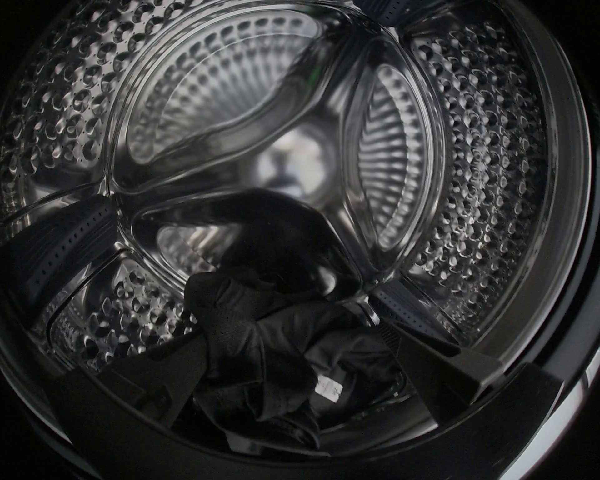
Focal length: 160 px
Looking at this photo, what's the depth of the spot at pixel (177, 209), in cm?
About 16.9 centimeters.

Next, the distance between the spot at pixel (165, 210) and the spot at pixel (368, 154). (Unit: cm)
About 26.7 centimeters.

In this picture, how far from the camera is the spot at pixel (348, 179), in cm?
About 19.0 centimeters.

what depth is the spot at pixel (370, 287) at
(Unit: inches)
About 10.6 inches.

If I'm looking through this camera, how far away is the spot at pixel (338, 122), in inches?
About 5.9 inches.

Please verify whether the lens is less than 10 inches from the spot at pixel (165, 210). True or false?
True.

